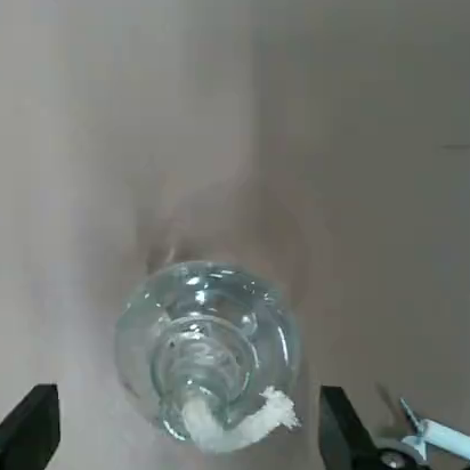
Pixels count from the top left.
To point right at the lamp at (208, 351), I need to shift 0.5 centimeters right and 0.5 centimeters up.
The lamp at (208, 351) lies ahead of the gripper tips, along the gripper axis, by 3.0 centimeters.
